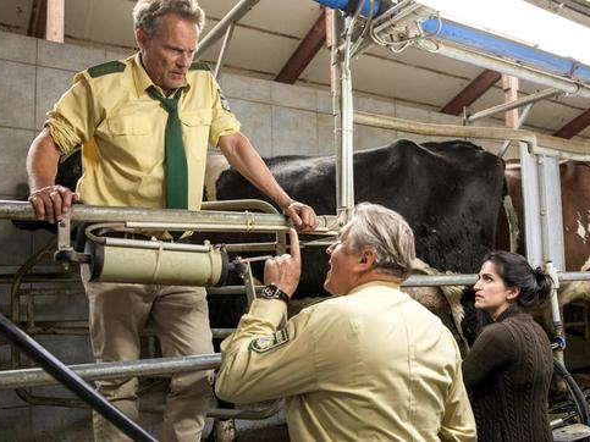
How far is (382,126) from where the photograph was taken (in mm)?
2620

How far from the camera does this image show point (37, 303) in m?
4.14

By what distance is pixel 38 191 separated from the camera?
1.51 metres

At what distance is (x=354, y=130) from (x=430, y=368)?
4.55 meters

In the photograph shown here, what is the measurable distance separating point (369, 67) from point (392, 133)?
712 mm

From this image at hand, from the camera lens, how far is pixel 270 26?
547 cm

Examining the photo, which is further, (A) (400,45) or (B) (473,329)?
(B) (473,329)

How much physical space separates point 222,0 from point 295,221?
147 inches

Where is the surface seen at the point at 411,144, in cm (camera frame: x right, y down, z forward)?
(77, -51, 400)

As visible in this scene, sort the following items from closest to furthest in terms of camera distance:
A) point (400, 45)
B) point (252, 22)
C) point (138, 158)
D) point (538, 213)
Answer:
point (138, 158) < point (400, 45) < point (538, 213) < point (252, 22)

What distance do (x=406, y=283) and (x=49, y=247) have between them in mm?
1824

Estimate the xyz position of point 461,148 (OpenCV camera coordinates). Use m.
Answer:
(1.17, -0.51, 4.20)

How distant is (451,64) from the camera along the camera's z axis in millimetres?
6313

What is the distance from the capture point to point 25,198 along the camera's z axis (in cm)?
417

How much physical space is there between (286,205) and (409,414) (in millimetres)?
755

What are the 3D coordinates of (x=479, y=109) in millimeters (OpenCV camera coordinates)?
(2215, -1342, 7168)

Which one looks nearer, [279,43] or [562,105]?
[279,43]

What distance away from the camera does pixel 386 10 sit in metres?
2.45

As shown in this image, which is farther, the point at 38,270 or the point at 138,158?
the point at 38,270

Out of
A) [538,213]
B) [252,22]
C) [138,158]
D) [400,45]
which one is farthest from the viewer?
[252,22]

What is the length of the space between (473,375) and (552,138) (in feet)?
18.8

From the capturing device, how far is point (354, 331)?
53.0 inches

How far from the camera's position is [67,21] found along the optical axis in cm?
506
